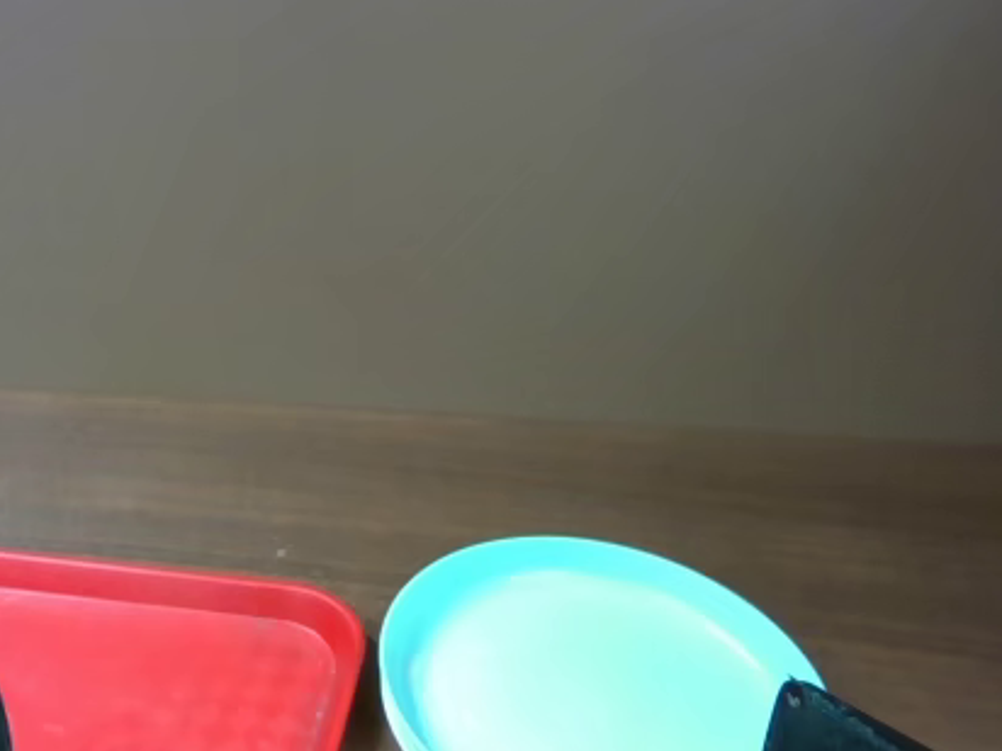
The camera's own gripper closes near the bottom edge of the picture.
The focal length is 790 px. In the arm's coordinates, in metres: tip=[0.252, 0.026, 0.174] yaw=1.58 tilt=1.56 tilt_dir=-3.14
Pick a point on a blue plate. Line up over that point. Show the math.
Blue plate: at (584, 669)
Going straight down, the gripper lands: below the image
Gap right in the image ≈ 0.090 m
Gap up in the image ≈ 0.206 m
Image right, in the arm's axes = (cos(yaw), sin(yaw)) = (cos(1.58), sin(1.58)) = (-0.009, 1.000)
Image up, in the arm's axes = (-sin(yaw), cos(yaw)) = (-1.000, -0.009)
Move = gap right · image right + gap up · image up = 0.090 · (-0.009, 1.000) + 0.206 · (-1.000, -0.009) = (-0.207, 0.088) m
New position = tip + move = (0.252, 0.026) + (-0.207, 0.088) = (0.045, 0.114) m
Length of the move = √((-0.207)² + 0.088²) = 0.225 m
Lined up to begin with (within 0.02 m)? 0.225 ≥ 0.02, so no
